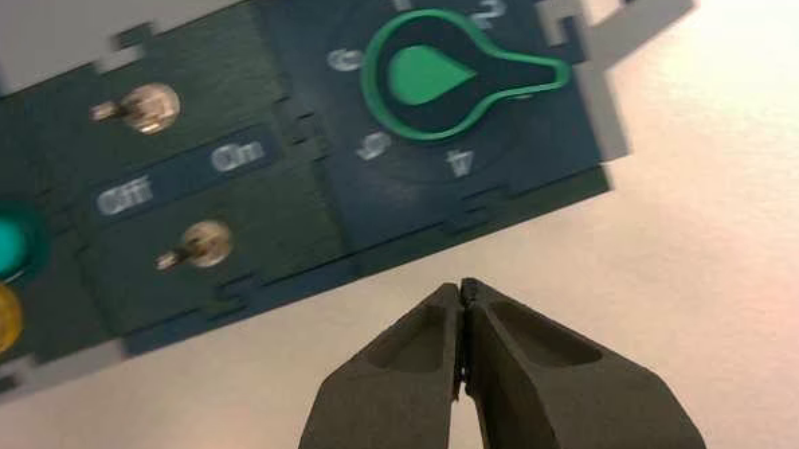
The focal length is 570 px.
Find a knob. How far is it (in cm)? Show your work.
Position in the image: (145, 109)
Endpoints: (129, 93), (146, 133)
Apparent size = √((146 - 129)² + (133 - 93)²) = 43 px
Real size ≈ 1.6 cm
Depth = focal length × real size / apparent size = 570 × 1.6 / 43 = 21.2 cm
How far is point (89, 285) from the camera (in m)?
0.225
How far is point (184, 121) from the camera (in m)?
0.213
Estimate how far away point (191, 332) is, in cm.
23.3
